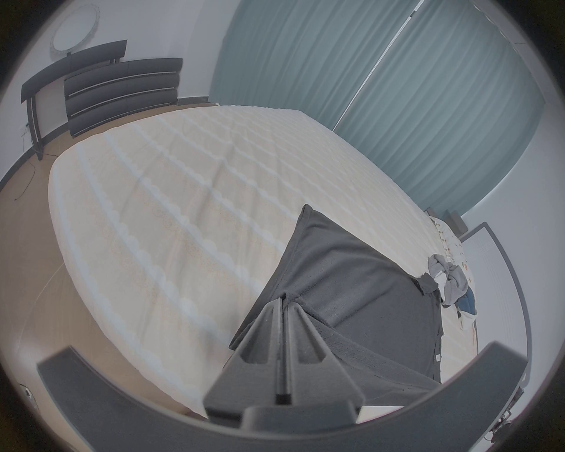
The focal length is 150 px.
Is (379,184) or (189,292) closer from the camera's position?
(189,292)

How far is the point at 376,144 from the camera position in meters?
1.20

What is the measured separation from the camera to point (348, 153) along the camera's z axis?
2.647 feet

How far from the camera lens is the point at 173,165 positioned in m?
0.24

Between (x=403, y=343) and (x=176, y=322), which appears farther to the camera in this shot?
(x=403, y=343)

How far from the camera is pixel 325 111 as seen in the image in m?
1.24

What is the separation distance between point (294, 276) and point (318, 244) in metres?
0.08

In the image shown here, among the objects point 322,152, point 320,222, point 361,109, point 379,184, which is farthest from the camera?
point 361,109

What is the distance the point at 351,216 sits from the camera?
39.3 cm

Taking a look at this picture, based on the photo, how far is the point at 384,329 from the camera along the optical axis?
0.21m

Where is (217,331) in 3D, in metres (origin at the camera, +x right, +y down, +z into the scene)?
(-0.073, 0.119, 0.143)

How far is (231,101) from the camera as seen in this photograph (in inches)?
63.86

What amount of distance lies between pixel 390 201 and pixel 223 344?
2.689ft

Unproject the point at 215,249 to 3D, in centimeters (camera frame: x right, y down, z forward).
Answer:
(-9.2, 3.3, 19.8)

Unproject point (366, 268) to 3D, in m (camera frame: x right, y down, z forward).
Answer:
(0.175, 0.088, 0.289)

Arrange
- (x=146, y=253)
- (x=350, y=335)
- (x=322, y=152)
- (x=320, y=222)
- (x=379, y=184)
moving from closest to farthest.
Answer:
(x=146, y=253) → (x=350, y=335) → (x=320, y=222) → (x=322, y=152) → (x=379, y=184)

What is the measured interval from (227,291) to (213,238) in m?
0.08

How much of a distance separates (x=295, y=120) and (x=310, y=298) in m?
0.93

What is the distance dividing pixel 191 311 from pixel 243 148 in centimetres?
37.9

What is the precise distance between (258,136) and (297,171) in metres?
0.19

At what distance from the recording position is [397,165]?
3.943ft

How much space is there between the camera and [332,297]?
222mm

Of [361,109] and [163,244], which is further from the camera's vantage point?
[361,109]
